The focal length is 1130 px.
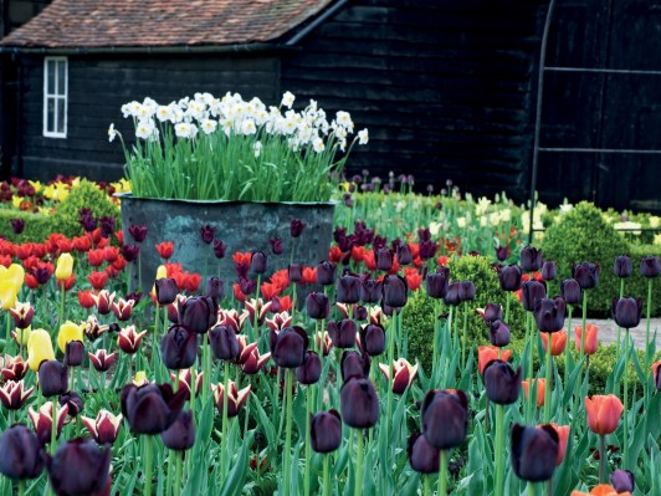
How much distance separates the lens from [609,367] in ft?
17.1

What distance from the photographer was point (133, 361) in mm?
5468

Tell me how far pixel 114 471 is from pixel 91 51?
15834 millimetres

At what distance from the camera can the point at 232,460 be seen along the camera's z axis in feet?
11.8

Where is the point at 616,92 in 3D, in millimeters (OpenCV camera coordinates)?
(4060, -2202, 16034)

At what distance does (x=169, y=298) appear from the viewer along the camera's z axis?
13.6 feet

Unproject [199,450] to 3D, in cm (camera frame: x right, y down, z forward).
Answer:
(-37, 58, 324)

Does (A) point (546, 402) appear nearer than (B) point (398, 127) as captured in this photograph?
Yes

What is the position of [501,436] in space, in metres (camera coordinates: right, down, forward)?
(0.40, 0.44, 2.66)

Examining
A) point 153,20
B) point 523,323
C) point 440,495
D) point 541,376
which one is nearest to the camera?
point 440,495

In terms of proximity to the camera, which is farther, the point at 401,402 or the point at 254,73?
the point at 254,73

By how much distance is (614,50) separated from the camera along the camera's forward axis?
626 inches

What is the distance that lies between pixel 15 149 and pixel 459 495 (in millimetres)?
20671

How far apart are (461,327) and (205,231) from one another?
161cm

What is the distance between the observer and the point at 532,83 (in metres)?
17.1

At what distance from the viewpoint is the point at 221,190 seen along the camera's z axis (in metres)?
7.51

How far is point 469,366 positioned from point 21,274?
1756 millimetres

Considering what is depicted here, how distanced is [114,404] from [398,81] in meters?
12.1

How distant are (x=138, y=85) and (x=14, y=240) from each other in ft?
24.7

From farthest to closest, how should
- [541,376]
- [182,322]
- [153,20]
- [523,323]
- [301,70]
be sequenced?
1. [153,20]
2. [301,70]
3. [523,323]
4. [541,376]
5. [182,322]

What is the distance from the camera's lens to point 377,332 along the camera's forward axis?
3187 mm

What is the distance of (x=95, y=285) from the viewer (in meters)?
5.21

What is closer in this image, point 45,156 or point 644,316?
point 644,316
